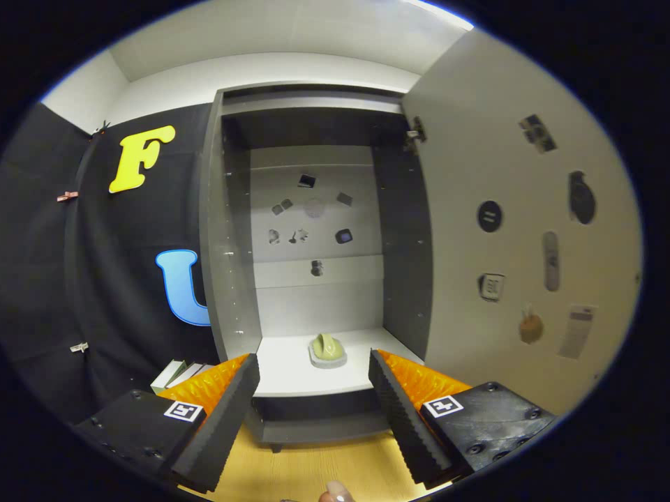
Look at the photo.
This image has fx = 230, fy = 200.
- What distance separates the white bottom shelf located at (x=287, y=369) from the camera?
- About 15.5 inches
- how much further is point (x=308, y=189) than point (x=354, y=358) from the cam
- About 6.4 inches
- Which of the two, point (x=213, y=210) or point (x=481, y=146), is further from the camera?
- Point (x=213, y=210)
